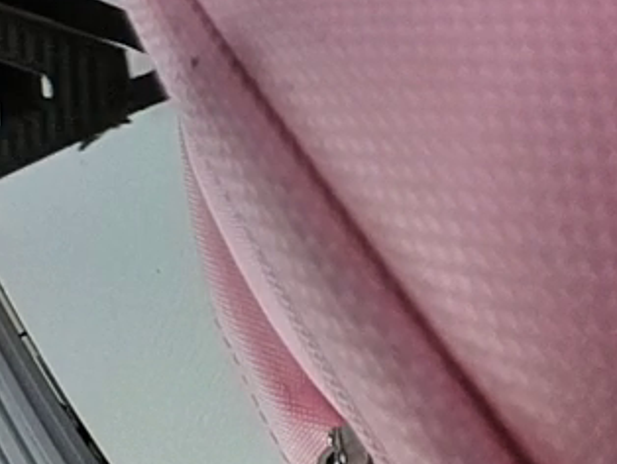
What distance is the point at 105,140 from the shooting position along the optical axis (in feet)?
0.988

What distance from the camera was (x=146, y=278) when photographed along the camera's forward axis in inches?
10.99

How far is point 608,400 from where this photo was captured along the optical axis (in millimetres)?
79

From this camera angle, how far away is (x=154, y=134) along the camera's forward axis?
0.277m

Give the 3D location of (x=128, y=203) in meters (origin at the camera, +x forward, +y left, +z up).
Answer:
(0.287, 0.078, 0.012)

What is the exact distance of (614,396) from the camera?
0.258 feet

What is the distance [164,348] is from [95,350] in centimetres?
5.5

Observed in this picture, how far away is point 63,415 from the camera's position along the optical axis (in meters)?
0.330

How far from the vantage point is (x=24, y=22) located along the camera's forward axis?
121 millimetres

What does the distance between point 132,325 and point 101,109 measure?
0.574 ft

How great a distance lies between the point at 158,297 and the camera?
27.4 centimetres

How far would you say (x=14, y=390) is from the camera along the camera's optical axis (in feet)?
1.167

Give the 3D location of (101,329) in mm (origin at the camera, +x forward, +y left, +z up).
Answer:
(304, 96, -46)

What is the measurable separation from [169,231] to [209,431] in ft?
0.266

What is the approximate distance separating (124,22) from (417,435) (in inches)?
6.61

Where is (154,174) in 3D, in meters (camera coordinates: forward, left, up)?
(0.276, 0.064, 0.024)
